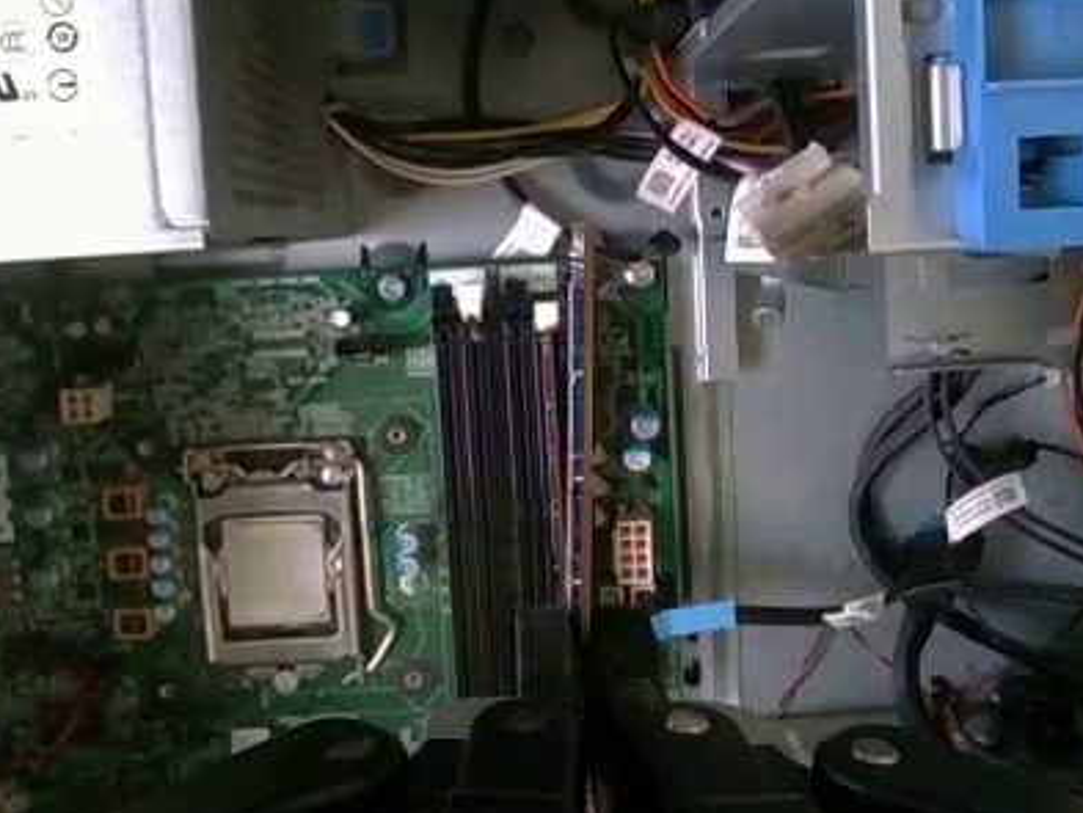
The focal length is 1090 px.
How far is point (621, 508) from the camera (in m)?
0.318
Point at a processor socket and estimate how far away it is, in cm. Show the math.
Position in the image: (285, 513)
Edge pixels: (279, 445), (303, 662)
Size in pixels = sqrt((303 - 279)^2 + (662 - 445)^2) = 218 px
Actual size ≈ 6.5 cm
Distance = focal length * actual size / size in pixels = 1090 * 6.5 / 218 = 32.5 cm
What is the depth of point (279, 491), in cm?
32.0
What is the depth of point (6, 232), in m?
0.176
